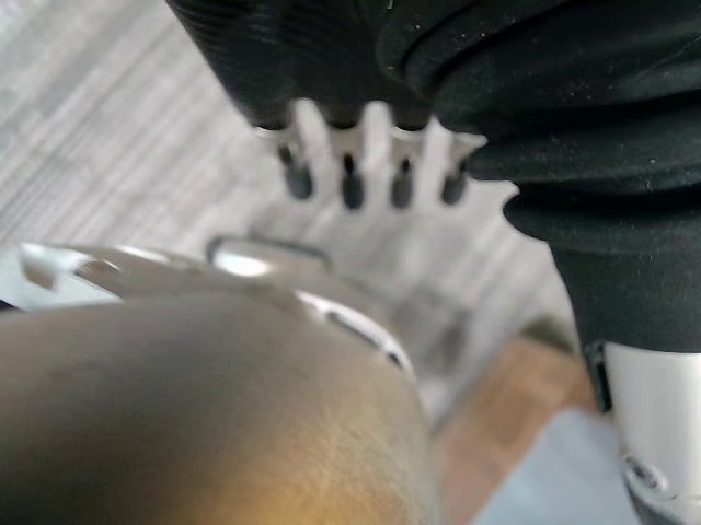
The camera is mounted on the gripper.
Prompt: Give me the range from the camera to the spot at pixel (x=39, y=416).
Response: 0.080 m

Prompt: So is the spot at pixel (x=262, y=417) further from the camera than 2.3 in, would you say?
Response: yes

